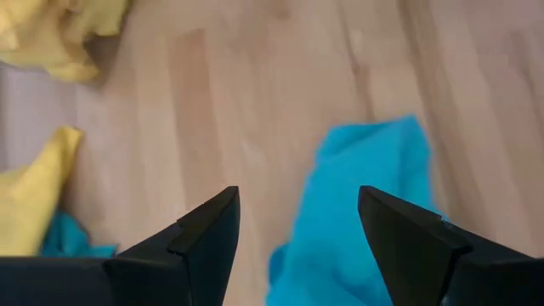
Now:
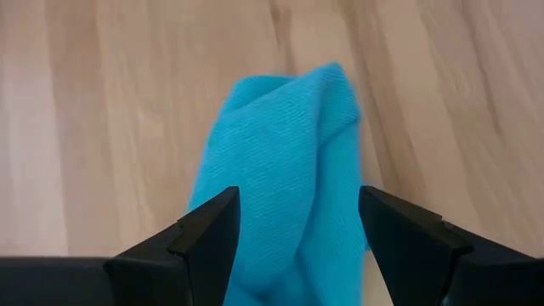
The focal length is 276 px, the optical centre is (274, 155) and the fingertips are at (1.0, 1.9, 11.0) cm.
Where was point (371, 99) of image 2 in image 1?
[440, 145]
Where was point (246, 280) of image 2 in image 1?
[347, 278]
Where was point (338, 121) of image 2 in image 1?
[413, 164]
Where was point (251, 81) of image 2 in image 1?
[342, 130]
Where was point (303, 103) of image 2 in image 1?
[385, 149]
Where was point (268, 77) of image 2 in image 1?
[354, 126]
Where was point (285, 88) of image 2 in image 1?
[370, 137]
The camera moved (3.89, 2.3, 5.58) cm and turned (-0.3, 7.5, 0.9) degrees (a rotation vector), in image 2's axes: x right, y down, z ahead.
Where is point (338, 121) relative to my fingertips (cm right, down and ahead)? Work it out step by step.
Match in image 1: (413, 164)
Lens distortion: small
Corrected for the turn = (413, 164) rotated by (0.3, -7.5, -0.9) degrees = (370, 160)
Shift in y = 160 - 121 = 39 px
Pixels from centre = 160 - 155 = 5 px
Depth = (focal length * move down - pixels from centre * move ahead) / shift = (276 * 2.3 - 5 * 5.58) / 39 = (634.8 - 27.9) / 39 = 606.9 / 39 = 15.6 cm
Right of the camera = (x - centre x) * depth / focal length = (338 - 274) * 15.6 / 276 = 3.6 cm
Down from the camera = (y - centre y) * depth / focal length = (121 - 155) * 15.6 / 276 = -1.9 cm
From the fingertips = (right, down, depth) - fingertips = (3.6, -1.9, 15.6) - (1.0, 1.9, 11.0) = (2.6, -3.8, 4.6) cm
Would the fingertips close on that exact spot? no
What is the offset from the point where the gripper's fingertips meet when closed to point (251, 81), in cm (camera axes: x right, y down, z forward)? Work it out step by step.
Match in image 1: (342, 130)
Lens distortion: small
Corrected for the turn = (342, 130) rotated by (0.3, -7.5, -0.9) degrees = (304, 128)
Shift in x = 304 - 251 = 53 px
Pixels from centre = 304 - 274 = 30 px
Depth = (focal length * move right - pixels from centre * move ahead) / shift = (276 * 3.89 - 30 * 5.58) / 53 = (1073.64 - 167.4) / 53 = 906.24 / 53 = 17.1 cm
Right of the camera = (x - centre x) * depth / focal length = (251 - 274) * 17.1 / 276 = -1.4 cm
Down from the camera = (y - centre y) * depth / focal length = (81 - 155) * 17.1 / 276 = -4.6 cm
From the fingertips = (right, down, depth) - fingertips = (-1.4, -4.6, 17.1) - (1.0, 1.9, 11.0) = (-2.4, -6.5, 6.1) cm
Would the fingertips close on that exact spot? no
